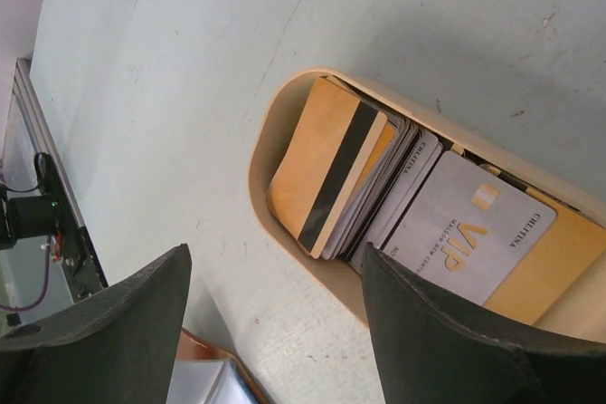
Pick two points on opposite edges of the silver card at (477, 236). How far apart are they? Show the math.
True size ≈ 5.3 cm
Endpoints: (416, 199), (518, 262)
Size in pixels = √((518 − 416)² + (262 − 199)²) = 120 px
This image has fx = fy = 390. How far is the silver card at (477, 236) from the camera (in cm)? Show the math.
Distance = focal length × true size / size in pixels = 390 × 5.3 / 120 = 17.2 cm
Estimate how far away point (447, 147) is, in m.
0.187
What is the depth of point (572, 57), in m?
0.161
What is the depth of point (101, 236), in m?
0.521
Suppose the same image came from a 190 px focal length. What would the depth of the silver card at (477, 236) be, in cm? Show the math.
Distance = focal length × true size / size in pixels = 190 × 5.3 / 120 = 8.4 cm
